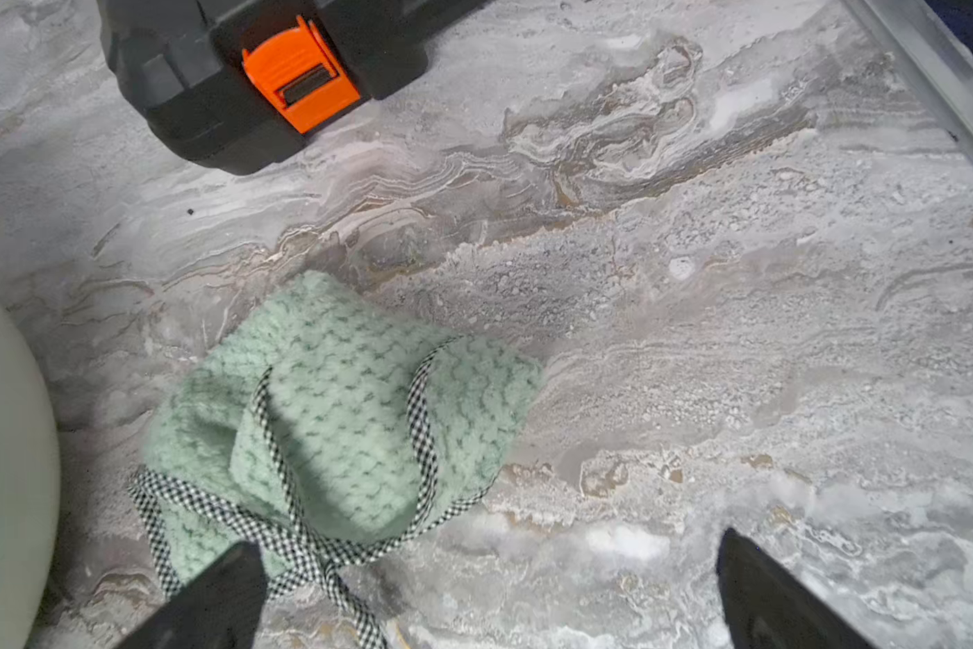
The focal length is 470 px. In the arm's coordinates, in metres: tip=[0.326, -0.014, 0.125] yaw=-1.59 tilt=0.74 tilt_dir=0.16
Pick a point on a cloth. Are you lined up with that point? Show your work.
Cloth: at (337, 430)
Spot straight below the gripper: (538, 498)
Gap right in the image: about -0.078 m
Gap up in the image: about 0.026 m
Image right, in the arm's axes = (cos(yaw), sin(yaw)) = (cos(-1.59), sin(-1.59)) = (-0.019, -1.000)
Image up, in the arm's axes = (-sin(yaw), cos(yaw)) = (1.000, -0.019)
Move = gap right * image right + gap up * image up = -0.078 * (-0.019, -1.000) + 0.026 * (1.000, -0.019) = (0.027, 0.078) m
Goal = tip + move = (0.326, -0.014) + (0.027, 0.078) = (0.353, 0.064) m
Length of the move = sqrt(0.027^2 + 0.078^2) = 0.083 m
Lined up (within 0.02 m)? 0.083 >= 0.02, so no
